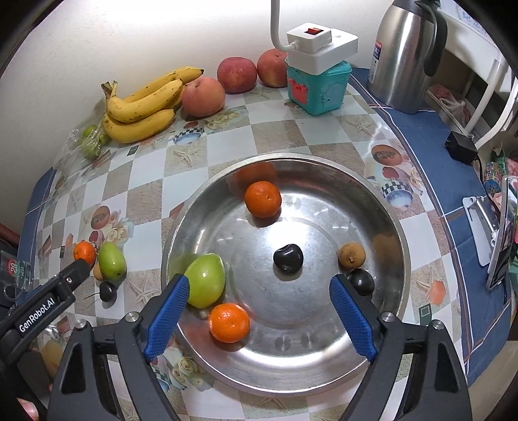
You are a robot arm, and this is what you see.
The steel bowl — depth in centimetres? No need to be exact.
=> 16
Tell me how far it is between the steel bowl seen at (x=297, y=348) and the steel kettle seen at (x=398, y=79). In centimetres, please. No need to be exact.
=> 44
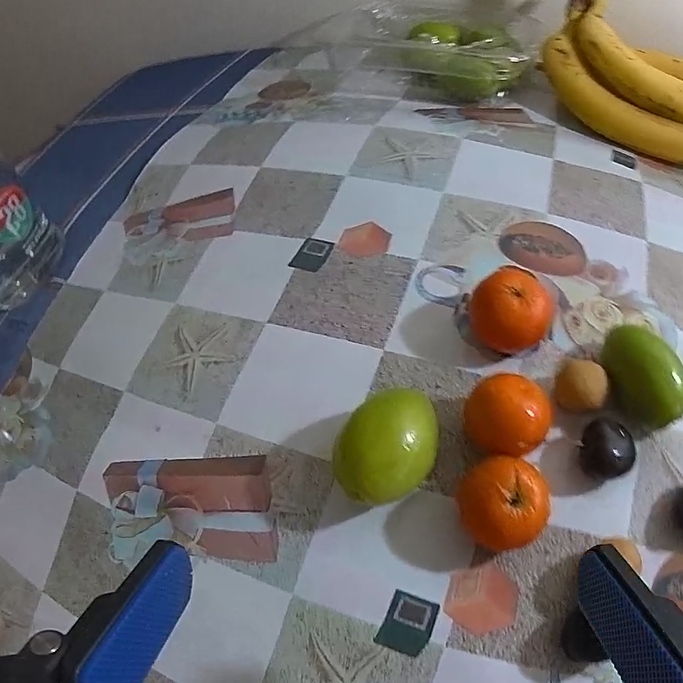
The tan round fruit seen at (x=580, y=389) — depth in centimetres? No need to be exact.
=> 19
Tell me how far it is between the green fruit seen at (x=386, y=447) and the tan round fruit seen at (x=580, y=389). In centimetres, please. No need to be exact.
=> 9
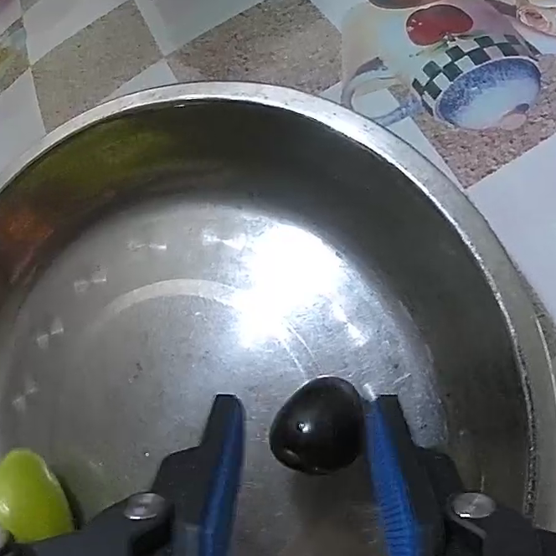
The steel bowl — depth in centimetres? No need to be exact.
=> 18
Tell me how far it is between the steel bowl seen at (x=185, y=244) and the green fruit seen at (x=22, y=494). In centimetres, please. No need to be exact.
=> 11
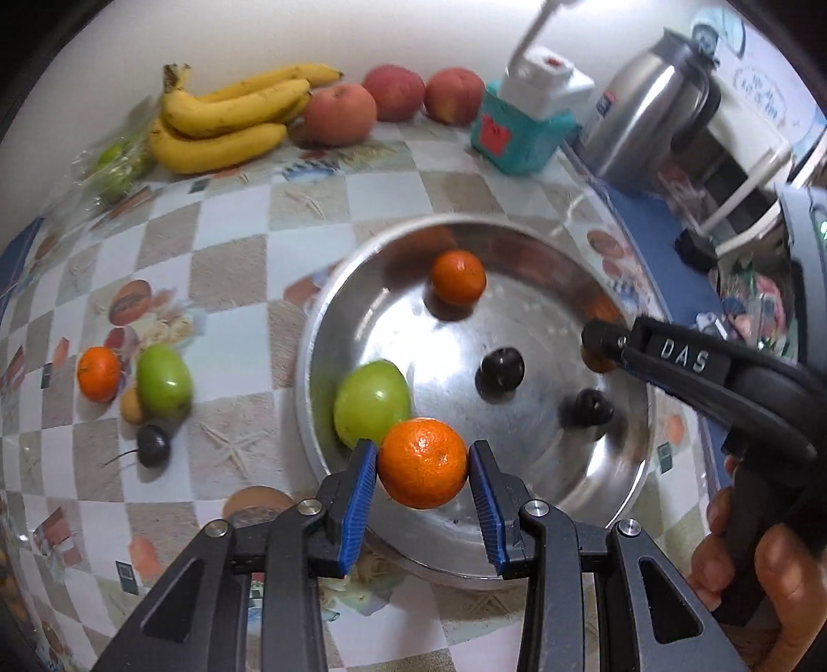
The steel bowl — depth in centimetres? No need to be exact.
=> 19
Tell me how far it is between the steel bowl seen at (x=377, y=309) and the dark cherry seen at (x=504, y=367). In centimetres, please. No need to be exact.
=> 8
